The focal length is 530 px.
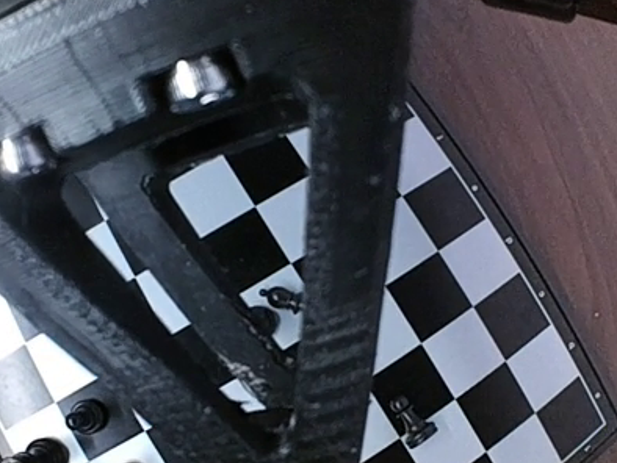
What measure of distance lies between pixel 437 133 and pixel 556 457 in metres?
0.176

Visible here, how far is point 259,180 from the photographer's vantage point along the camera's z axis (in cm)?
25.0

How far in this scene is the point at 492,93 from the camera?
0.961 ft

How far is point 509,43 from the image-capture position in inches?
11.96

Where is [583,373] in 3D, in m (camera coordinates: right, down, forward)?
(0.142, 0.071, 0.242)

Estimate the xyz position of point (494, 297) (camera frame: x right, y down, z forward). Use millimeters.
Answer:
(90, 32, 246)

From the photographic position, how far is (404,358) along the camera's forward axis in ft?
0.773

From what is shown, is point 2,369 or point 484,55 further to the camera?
point 484,55

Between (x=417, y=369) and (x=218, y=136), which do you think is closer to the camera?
(x=218, y=136)

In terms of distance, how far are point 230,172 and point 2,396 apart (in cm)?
15.5

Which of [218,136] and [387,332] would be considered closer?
[218,136]

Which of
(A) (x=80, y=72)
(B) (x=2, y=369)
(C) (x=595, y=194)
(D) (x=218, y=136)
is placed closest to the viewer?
(A) (x=80, y=72)

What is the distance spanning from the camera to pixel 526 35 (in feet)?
1.008

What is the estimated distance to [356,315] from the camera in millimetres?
62

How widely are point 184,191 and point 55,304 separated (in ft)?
0.623

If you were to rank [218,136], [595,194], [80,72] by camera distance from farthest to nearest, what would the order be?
[595,194], [218,136], [80,72]

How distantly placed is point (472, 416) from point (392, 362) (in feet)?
0.157

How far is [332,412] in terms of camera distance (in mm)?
67

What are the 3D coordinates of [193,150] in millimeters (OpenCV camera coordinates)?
(-22, -16, 102)

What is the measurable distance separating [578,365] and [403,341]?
9.7 centimetres

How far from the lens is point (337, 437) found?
0.068 m

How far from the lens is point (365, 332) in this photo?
6.3 centimetres

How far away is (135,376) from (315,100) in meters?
0.041
